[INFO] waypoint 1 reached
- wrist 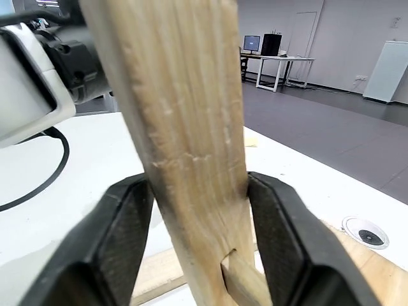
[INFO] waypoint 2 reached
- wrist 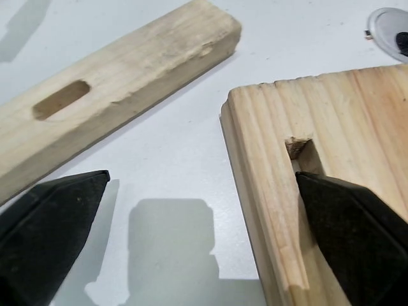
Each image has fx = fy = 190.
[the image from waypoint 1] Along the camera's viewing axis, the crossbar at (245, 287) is 8.8 centimeters out.
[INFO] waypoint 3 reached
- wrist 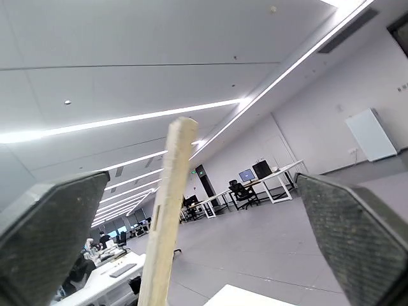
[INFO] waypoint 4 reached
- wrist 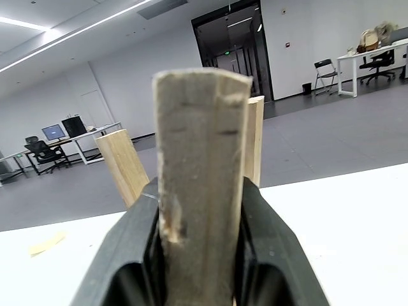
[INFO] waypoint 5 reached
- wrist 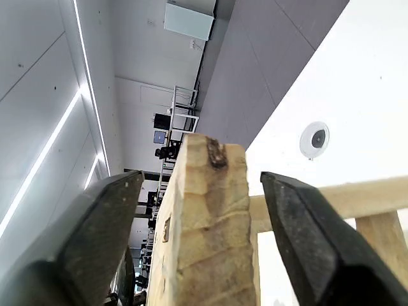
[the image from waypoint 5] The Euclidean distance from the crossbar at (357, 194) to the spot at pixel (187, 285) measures 11.1 centimeters.
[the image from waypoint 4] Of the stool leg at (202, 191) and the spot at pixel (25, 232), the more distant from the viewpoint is the spot at pixel (25, 232).
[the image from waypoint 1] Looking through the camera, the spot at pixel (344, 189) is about 36.5 centimeters away.
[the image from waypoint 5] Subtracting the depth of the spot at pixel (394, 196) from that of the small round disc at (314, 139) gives 18.7 centimeters.
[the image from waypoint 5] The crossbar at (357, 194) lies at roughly 11.2 centimeters from the camera.
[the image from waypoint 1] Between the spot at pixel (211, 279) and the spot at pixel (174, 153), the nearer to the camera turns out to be the spot at pixel (174, 153).
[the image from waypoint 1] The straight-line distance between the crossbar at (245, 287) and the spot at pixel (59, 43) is 17.5 centimeters.
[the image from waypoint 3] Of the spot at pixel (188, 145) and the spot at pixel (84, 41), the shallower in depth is the spot at pixel (188, 145).
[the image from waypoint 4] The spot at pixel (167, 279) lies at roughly 6.5 centimeters from the camera.
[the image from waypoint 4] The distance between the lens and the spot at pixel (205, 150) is 6.0 centimeters.
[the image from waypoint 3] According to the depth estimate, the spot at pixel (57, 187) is 6.2 centimeters from the camera.
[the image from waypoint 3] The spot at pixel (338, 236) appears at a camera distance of 6.6 centimeters.
